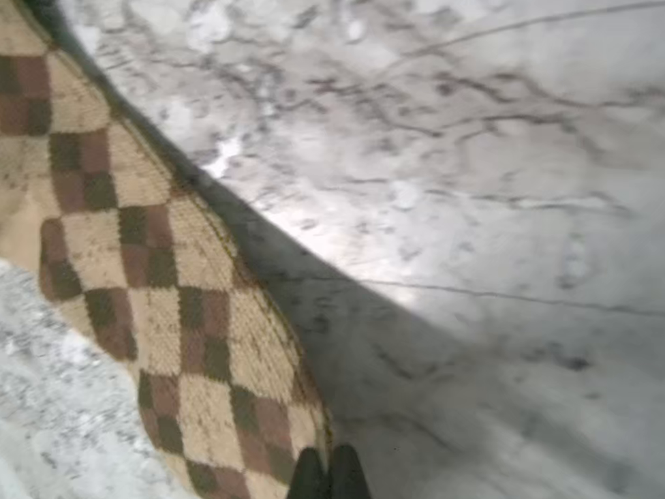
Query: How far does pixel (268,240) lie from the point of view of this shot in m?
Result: 0.126 meters
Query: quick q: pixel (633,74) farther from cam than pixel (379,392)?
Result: no
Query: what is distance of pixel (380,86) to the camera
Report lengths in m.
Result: 0.101 meters
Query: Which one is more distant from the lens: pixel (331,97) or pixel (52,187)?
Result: pixel (52,187)
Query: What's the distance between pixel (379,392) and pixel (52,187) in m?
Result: 0.122 meters
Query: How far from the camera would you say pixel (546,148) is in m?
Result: 0.090 meters
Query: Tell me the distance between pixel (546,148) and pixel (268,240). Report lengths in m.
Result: 0.072 meters
